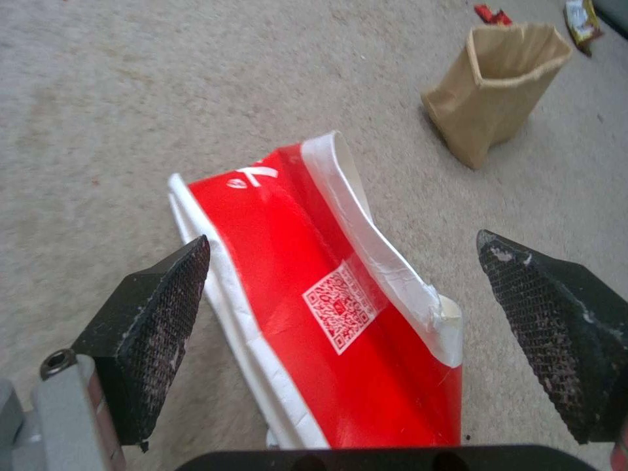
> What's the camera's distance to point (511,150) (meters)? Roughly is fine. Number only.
0.37
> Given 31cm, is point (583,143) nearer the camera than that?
No.
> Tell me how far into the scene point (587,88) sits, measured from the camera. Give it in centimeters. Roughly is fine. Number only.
55
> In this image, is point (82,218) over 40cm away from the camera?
No.
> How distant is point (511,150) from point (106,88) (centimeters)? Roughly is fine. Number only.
40
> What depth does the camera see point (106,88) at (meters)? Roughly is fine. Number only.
0.21
